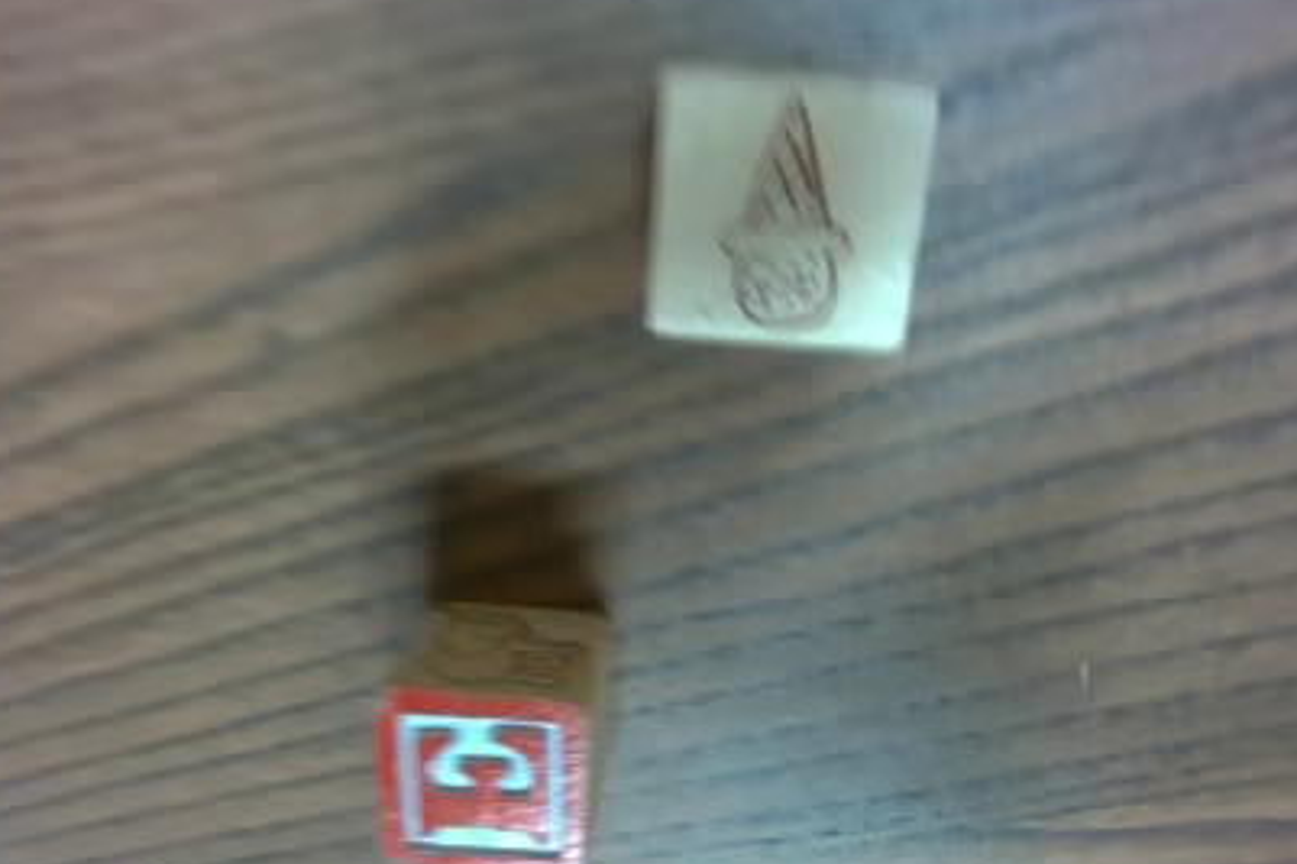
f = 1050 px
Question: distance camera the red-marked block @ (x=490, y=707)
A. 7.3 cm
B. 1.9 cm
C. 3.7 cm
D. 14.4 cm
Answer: D. 14.4 cm

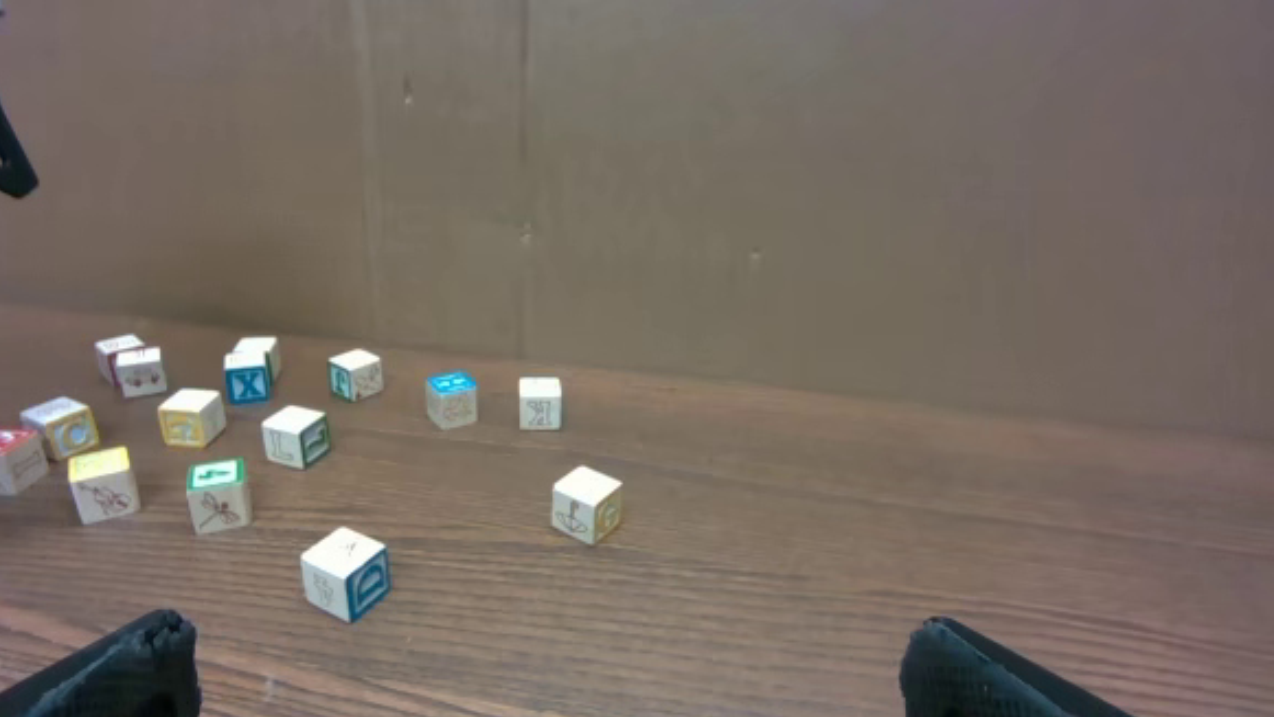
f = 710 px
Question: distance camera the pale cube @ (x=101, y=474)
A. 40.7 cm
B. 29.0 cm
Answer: A. 40.7 cm

